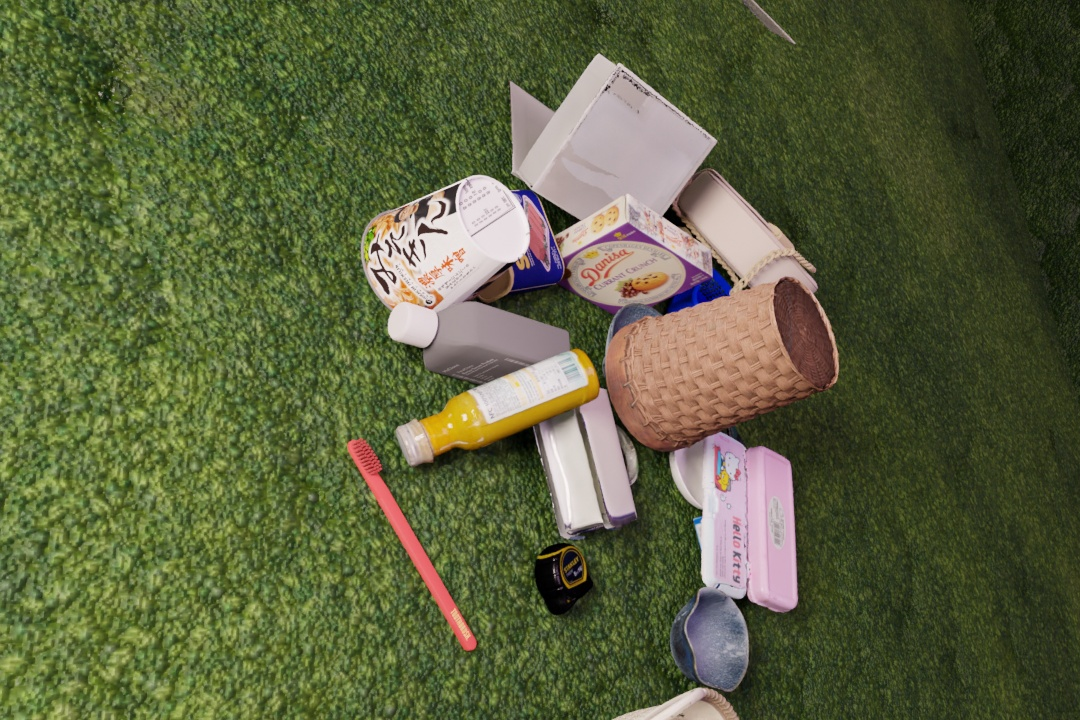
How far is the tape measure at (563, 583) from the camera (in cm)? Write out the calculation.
Edge pixels: (543, 549), (572, 607)
Real size ≈ 6.3 cm
Apparent size = √((572 − 543)² + (607 − 549)²) = 65 px
Focal length ≈ 920 px
Distance from the camera = focal length × real size / apparent size = 920 × 6.3 / 65 = 89.2 cm
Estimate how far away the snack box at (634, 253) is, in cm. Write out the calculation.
Edge pixels: (560, 253), (711, 253)
Real size ≈ 17.3 cm
Apparent size = 711 − 560 = 151 px
Distance from the camera = focal length × real size / apparent size = 920 × 17.3 / 151 = 105.4 cm
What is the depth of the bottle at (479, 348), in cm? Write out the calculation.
Edge pixels: (398, 304), (566, 351)
Real size ≈ 16.7 cm
Apparent size = √((566 − 398)² + (351 − 304)²) = 174 px
Distance from the camera = focal length × real size / apparent size = 920 × 16.7 / 174 = 88.3 cm
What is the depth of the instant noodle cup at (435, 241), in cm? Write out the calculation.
Edge pixels: (367, 280), (524, 214)
Real size ≈ 16.2 cm
Apparent size = √((524 − 367)² + (280 − 214)²) = 170 px
Distance from the camera = focal length × real size / apparent size = 920 × 16.2 / 170 = 87.7 cm
